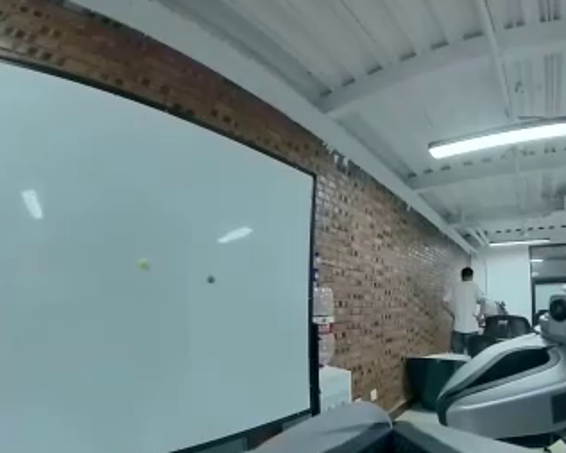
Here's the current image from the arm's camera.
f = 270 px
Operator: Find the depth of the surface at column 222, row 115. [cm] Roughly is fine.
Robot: 160
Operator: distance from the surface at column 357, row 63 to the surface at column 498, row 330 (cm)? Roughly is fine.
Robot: 214
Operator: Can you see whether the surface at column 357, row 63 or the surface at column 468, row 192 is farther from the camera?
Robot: surface at column 468, row 192
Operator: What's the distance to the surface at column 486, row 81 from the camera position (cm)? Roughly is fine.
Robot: 169
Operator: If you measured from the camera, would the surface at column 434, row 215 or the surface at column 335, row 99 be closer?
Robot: surface at column 335, row 99
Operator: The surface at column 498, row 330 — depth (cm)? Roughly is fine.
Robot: 118
